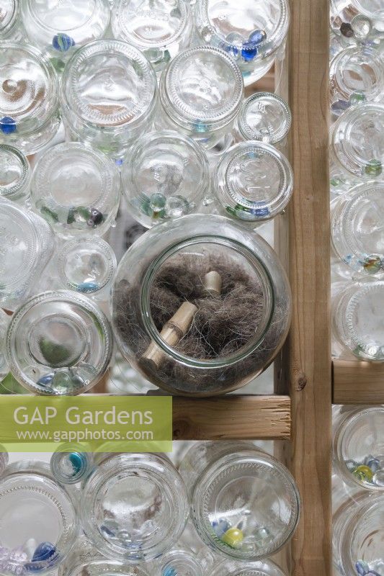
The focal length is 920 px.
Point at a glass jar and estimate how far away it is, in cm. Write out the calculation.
Pixel: (201, 305)
Edges: (178, 393), (222, 217)
Apparent span = √((222 - 178)² + (393 - 217)²) = 181 px
True span ≈ 15.0 cm
Distance from the camera = focal length × true span / apparent span = 920 × 15.0 / 181 = 76.2 cm
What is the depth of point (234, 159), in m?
0.814
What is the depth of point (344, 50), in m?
0.915
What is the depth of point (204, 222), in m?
0.777
